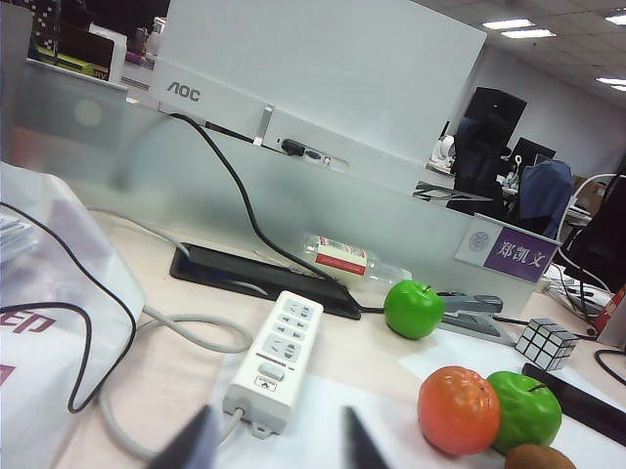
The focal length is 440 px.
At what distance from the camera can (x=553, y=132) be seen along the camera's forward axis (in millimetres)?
6270

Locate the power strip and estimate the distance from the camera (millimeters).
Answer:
(274, 361), 402 millimeters

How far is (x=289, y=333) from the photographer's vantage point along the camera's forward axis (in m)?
0.452

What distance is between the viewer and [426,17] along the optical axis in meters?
0.759

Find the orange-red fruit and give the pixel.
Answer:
(458,410)

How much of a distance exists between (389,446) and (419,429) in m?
0.050

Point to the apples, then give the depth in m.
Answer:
[414, 309], 0.593 m

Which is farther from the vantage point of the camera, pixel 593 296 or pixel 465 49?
pixel 593 296

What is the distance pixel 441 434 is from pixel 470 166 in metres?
2.160

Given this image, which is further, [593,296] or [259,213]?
[593,296]

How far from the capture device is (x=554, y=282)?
1.164 m

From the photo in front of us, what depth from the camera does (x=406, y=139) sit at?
2.719 feet

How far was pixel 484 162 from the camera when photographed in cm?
236.5

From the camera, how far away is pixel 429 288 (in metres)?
0.628

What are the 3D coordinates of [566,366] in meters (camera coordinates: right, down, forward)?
(0.401, 0.215, 0.730)

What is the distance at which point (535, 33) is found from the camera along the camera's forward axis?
5.495 meters

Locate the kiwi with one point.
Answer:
[537, 457]

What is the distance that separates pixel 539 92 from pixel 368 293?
21.235 ft

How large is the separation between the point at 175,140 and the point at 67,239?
24.5 centimetres

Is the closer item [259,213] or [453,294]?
[259,213]

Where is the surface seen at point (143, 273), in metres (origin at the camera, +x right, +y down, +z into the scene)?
(-0.213, 0.045, 0.533)
